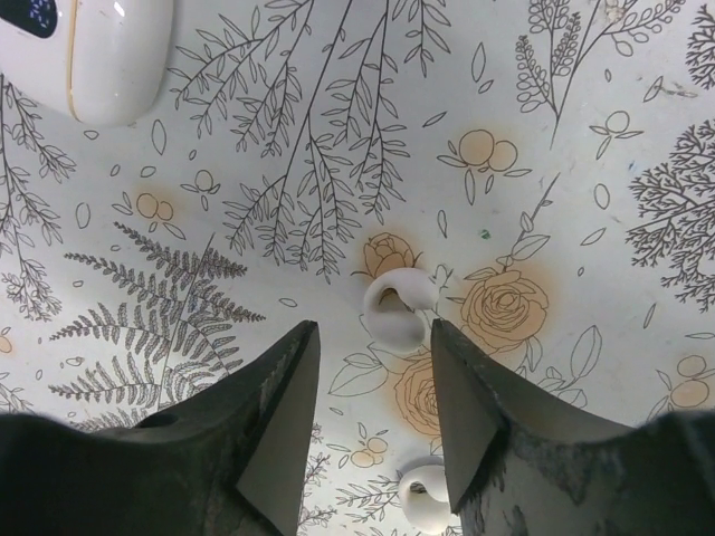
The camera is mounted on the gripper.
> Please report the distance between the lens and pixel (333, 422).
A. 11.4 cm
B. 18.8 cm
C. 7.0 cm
B
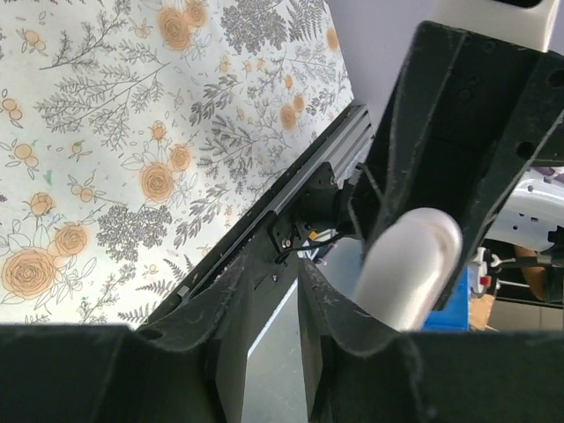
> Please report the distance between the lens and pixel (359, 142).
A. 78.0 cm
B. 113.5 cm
A
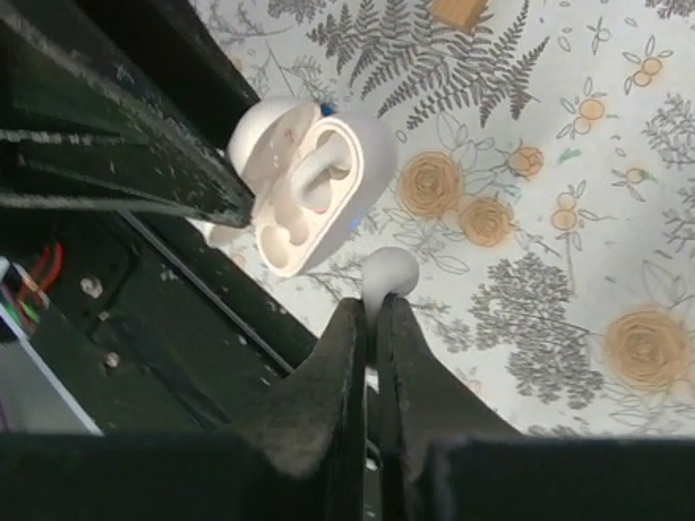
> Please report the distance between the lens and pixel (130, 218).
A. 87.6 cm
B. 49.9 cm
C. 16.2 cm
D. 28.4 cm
B
